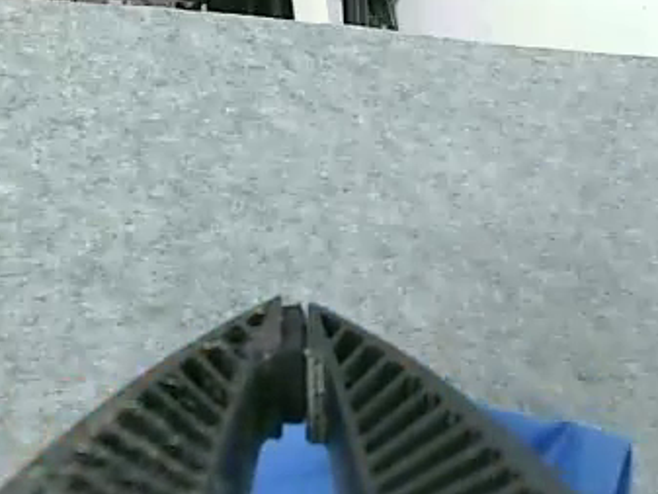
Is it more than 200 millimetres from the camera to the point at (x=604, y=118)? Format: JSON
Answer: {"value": true}
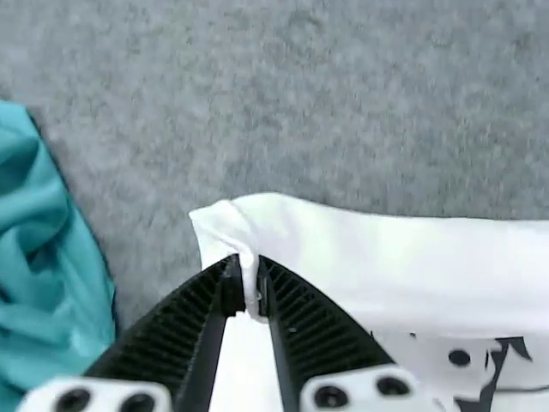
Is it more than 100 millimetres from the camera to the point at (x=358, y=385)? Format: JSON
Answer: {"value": false}
